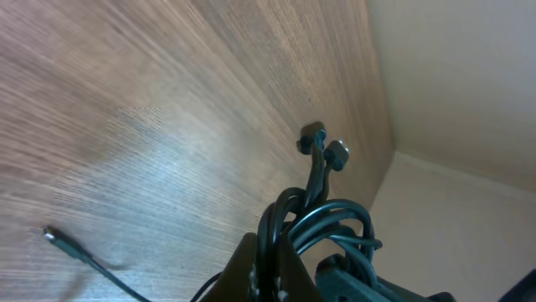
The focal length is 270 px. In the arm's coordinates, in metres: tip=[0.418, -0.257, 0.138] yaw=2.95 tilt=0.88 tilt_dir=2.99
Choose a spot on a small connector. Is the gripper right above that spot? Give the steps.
Small connector: pixel (336, 152)
Spot straight below the gripper: (98, 142)
Offset right in the image ≈ 0.078 m
Offset up in the image ≈ 0.006 m (measured in the arm's xy plane; from this camera angle, the point appears below the landing spot)
Image right, in the arm's axes = (cos(yaw), sin(yaw)) = (cos(2.95), sin(2.95)) = (-0.982, 0.190)
Image up, in the arm's axes = (-sin(yaw), cos(yaw)) = (-0.190, -0.982)
Move = offset right × image right + offset up × image up = 0.078 × (-0.982, 0.190) + 0.006 × (-0.190, -0.982) = (-0.078, 0.009) m
Goal = tip + move = (0.418, -0.257) + (-0.078, 0.009) = (0.340, -0.248) m
Distance to move = √((-0.078)² + 0.009²) = 0.079 m
Lined up (within 0.02 m)? 0.079 ≥ 0.02, so no
